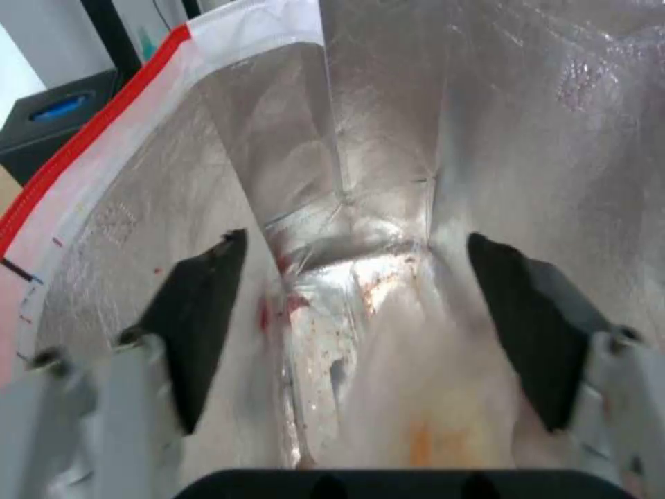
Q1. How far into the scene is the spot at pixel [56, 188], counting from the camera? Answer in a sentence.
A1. The z-distance from the camera to the spot at pixel [56, 188] is 18.4 cm.

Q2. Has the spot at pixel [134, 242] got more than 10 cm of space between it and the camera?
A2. Yep

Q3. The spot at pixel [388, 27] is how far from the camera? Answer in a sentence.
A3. The estimated depth of the spot at pixel [388, 27] from the camera is 27.9 cm.

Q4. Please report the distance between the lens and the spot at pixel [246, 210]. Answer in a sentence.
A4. The spot at pixel [246, 210] has a depth from the camera of 35.3 cm.

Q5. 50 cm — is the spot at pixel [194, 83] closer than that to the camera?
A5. Yep

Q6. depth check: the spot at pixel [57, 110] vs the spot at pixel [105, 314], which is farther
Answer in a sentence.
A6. Between the spot at pixel [57, 110] and the spot at pixel [105, 314], the greater distance from the camera belongs to the spot at pixel [57, 110].

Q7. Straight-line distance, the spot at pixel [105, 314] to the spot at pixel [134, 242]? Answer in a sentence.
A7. The direct distance between the spot at pixel [105, 314] and the spot at pixel [134, 242] works out to 4.0 cm.

